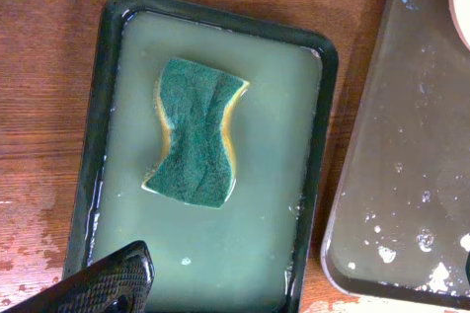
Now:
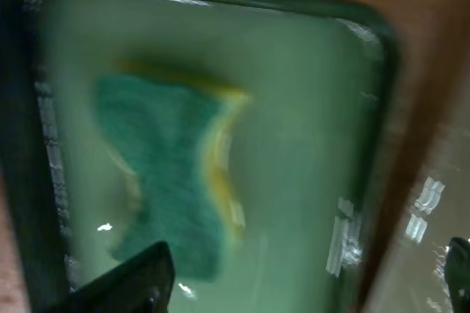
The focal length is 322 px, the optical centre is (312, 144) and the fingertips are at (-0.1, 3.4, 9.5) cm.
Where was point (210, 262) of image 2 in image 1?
[220, 192]
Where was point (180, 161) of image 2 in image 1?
[210, 115]
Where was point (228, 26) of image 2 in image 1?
[245, 43]
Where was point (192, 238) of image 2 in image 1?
[207, 175]
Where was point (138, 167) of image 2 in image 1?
[181, 118]
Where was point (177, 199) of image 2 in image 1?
[202, 144]
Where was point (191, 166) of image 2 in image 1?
[217, 119]
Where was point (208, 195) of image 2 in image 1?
[223, 142]
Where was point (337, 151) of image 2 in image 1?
[300, 124]
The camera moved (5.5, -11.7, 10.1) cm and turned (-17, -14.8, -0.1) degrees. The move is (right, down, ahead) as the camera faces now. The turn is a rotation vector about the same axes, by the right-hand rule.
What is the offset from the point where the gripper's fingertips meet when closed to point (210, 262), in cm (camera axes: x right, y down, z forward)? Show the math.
Same point in image 1: (220, 192)
Lens distortion: small
Without the rotation = (220, 192) rotated by (17, 14.8, 0.1) degrees = (306, 95)
Parallax in y = 95 − 262 = -167 px
Pixels from centre = 95 − 144 = -49 px
Depth = (focal length × move down − pixels from centre × move ahead) / parallax = (322 × (-11.7) − (-49) × 10.1) / (-167) = (-3767.4 − (-494.9)) / (-167) = -3272.5 / (-167) = 19.6 cm
Right of the camera = (x − centre x) × depth / focal length = (210 − 312) × 19.6 / 322 = -6.2 cm
Down from the camera = (y − centre y) × depth / focal length = (262 − 144) × 19.6 / 322 = 7.2 cm
From the fingertips = (right, down, depth) − fingertips = (-6.2, 7.2, 19.6) − (-0.1, 3.4, 9.5) = (-6.1, 3.8, 10.1) cm
Between the fingers? no
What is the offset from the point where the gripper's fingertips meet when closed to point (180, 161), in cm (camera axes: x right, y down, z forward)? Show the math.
Same point in image 1: (210, 115)
Lens distortion: small
Without the rotation = (210, 115) rotated by (17, 14.8, 0.1) degrees = (293, 16)
Parallax in y = 16 − 161 = -145 px
Pixels from centre = 16 − 144 = -128 px
Depth = (focal length × move down − pixels from centre × move ahead) / parallax = (322 × (-11.7) − (-128) × 10.1) / (-145) = (-3767.4 − (-1292.8)) / (-145) = -2474.6 / (-145) = 17.1 cm
Right of the camera = (x − centre x) × depth / focal length = (180 − 312) × 17.1 / 322 = -7.0 cm
Down from the camera = (y − centre y) × depth / focal length = (161 − 144) × 17.1 / 322 = 0.9 cm
From the fingertips = (right, down, depth) − fingertips = (-7.0, 0.9, 17.1) − (-0.1, 3.4, 9.5) = (-6.9, -2.5, 7.6) cm
Between the fingers? no
